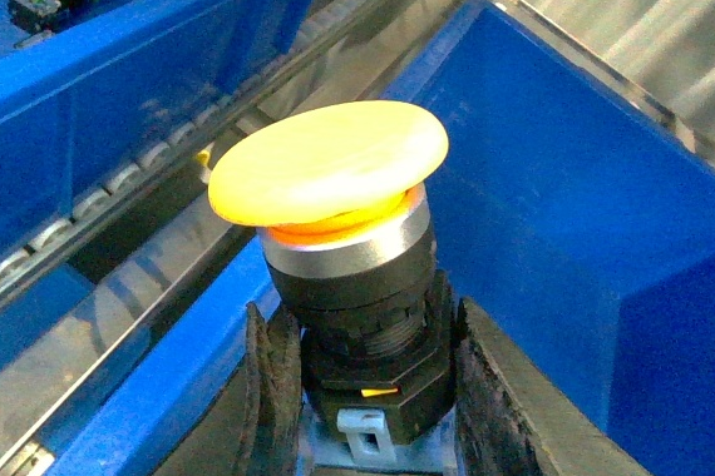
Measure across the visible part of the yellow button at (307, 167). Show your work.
Actual span ~ 3.9 cm
Edge pixels: (210, 194), (444, 131)
Span in pixels = sqrt((444 - 210)**2 + (194 - 131)**2) = 242 px
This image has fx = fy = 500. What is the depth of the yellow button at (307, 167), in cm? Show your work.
Distance from the camera = focal length * actual span / span in pixels = 500 * 3.9 / 242 = 8.1 cm
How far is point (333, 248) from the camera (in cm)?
7.4
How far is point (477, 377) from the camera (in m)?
0.08
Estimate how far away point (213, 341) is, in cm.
17.7
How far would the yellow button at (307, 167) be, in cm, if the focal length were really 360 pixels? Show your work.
Distance from the camera = focal length * actual span / span in pixels = 360 * 3.9 / 242 = 5.8 cm
